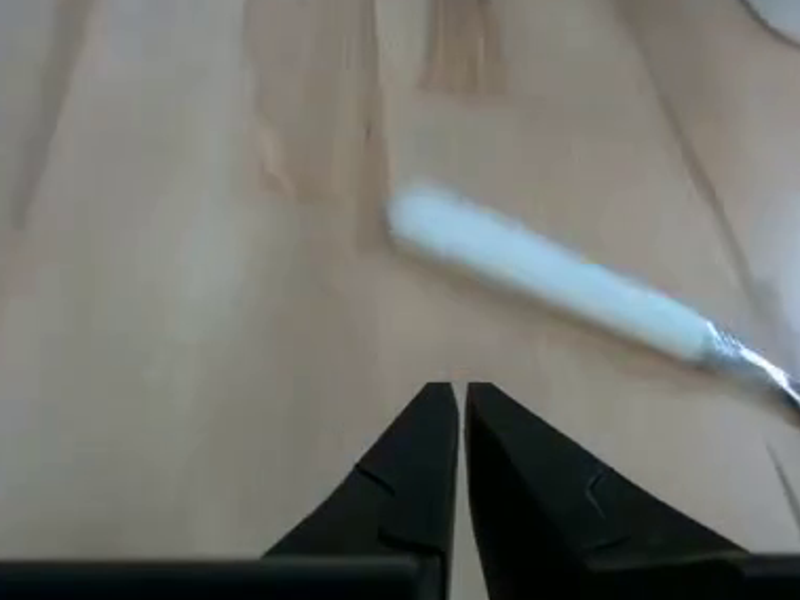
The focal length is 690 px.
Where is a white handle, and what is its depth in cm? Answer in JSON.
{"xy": [446, 229], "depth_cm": 18.3}
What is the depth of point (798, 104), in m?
0.254
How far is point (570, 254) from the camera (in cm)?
18.7
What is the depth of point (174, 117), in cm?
19.4
